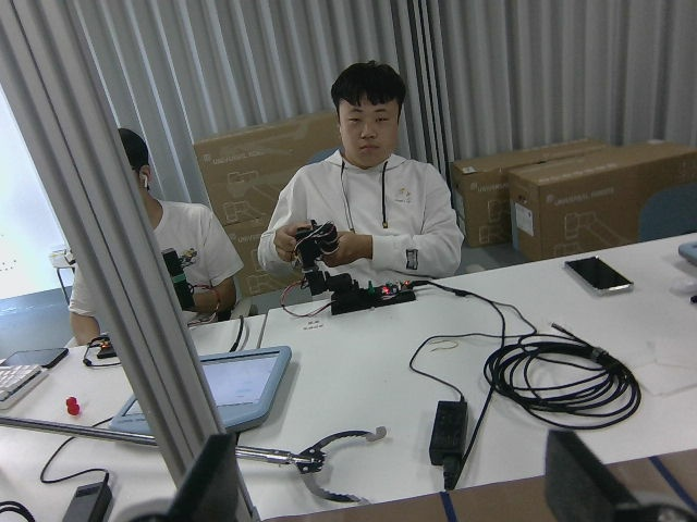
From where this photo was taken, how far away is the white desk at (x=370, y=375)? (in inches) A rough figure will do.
37 inches

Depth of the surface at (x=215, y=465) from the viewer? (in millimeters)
126 millimeters

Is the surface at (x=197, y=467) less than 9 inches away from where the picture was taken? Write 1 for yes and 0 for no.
1

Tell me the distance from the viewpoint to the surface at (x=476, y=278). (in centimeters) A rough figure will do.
121 centimeters

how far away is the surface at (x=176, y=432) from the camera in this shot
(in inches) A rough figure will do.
20 inches

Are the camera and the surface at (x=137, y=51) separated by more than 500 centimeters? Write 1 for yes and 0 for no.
0

